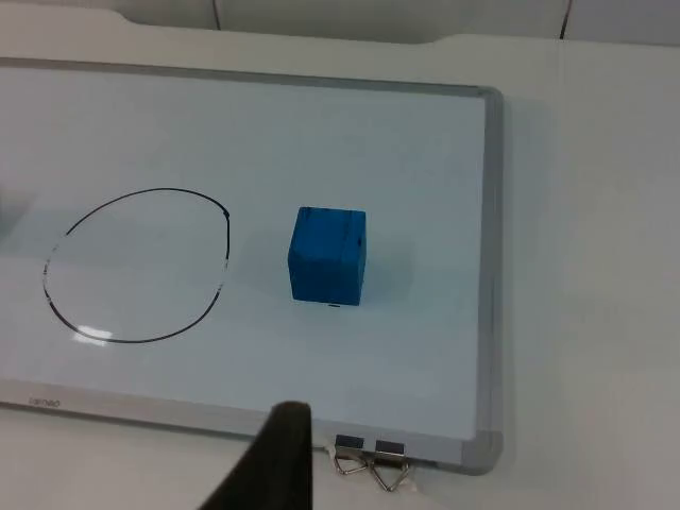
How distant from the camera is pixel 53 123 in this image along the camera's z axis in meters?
0.629

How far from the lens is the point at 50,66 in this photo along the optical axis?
69.4cm

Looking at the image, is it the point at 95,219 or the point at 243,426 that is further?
the point at 95,219

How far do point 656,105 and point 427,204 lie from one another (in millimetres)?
261

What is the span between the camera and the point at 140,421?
0.423 m

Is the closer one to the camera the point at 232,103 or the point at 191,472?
the point at 191,472

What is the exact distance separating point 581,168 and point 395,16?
0.306m

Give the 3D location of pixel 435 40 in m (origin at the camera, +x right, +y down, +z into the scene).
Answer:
(0.112, -0.270, 0.756)

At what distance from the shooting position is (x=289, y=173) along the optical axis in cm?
56.9

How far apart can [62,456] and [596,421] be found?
1.103 ft

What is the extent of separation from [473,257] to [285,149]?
0.672 ft

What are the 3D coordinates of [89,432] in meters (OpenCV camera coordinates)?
(-0.160, 0.103, 0.420)

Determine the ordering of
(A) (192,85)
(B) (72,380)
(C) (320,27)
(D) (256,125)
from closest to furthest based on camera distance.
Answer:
(B) (72,380) < (D) (256,125) < (A) (192,85) < (C) (320,27)

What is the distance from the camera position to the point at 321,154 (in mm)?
583

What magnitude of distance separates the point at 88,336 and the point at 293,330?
0.479 ft

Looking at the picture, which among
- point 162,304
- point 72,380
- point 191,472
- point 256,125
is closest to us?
point 191,472

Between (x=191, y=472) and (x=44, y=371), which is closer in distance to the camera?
(x=191, y=472)

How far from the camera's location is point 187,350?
1.483ft

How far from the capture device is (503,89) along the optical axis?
25.41 inches

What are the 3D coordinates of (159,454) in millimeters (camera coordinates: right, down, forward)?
(-112, 113, 408)

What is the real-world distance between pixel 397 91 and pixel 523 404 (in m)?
0.349

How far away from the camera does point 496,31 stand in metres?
0.735

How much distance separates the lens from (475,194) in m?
0.543
